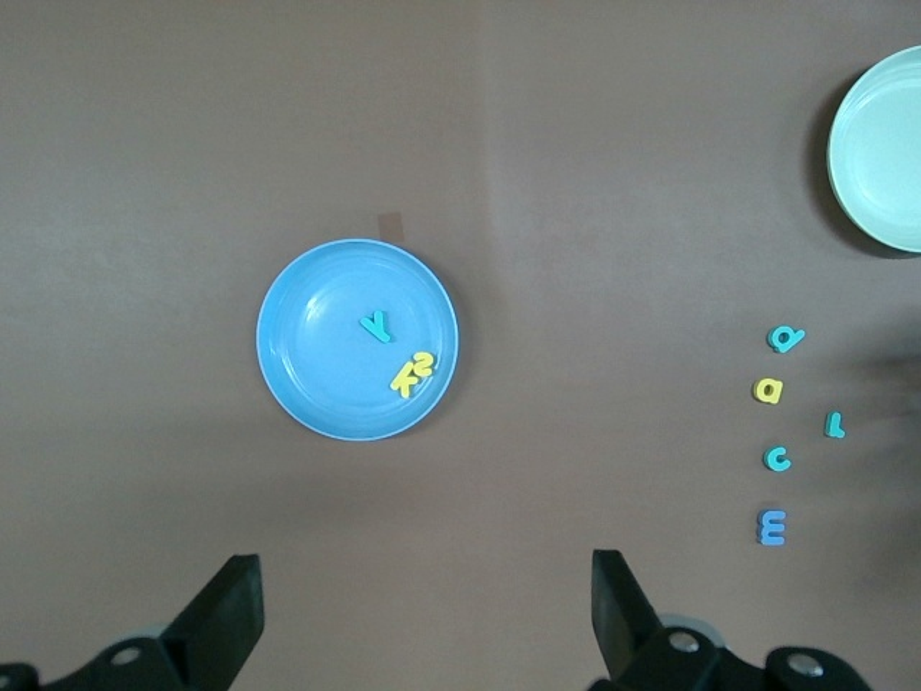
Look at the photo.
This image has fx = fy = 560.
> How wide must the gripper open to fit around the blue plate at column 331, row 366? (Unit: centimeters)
~19.7cm
